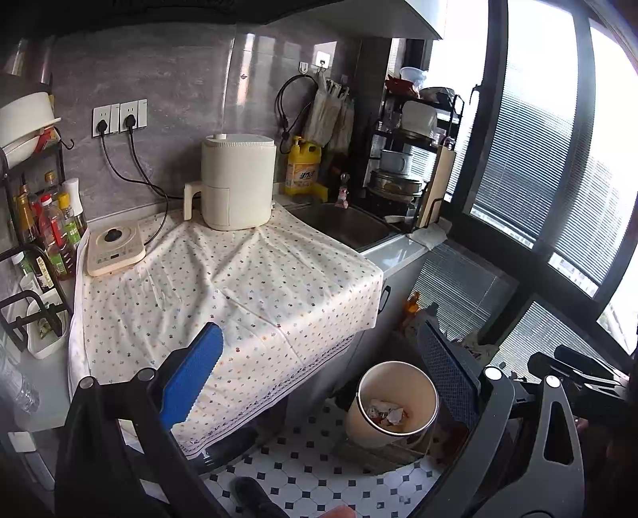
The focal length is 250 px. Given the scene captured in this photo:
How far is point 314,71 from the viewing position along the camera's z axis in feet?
2.584

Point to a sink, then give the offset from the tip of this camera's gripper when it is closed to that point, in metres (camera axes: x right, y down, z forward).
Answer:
[339, 223], offset (0.086, -0.166, 0.879)

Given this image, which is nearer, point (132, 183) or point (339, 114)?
point (132, 183)

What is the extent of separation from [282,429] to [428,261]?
104.2 centimetres

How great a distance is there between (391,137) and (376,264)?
534 mm

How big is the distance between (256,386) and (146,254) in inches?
16.31

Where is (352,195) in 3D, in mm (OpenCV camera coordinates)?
(148, -263, 1047)

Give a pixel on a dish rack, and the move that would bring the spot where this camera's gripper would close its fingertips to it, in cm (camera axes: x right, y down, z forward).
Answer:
(415,159), offset (42.4, -45.5, 83.5)

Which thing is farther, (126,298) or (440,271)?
(440,271)

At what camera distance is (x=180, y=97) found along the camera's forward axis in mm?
540

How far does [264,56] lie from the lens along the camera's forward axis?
24.90 inches

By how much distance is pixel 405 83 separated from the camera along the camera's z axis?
2.329ft

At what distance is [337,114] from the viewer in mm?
878

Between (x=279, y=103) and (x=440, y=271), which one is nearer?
(x=279, y=103)

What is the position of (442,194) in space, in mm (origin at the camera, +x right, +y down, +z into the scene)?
(477, -235, 845)

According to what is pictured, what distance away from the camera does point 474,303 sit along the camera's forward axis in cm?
94.6

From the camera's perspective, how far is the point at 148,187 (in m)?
0.619

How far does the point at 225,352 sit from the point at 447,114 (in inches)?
38.31

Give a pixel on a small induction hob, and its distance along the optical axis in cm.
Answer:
(114, 249), 46.4 cm

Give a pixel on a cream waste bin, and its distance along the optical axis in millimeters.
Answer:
(393, 403), 711 millimeters

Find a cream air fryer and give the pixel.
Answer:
[235, 183]

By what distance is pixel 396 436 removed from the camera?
46.2cm
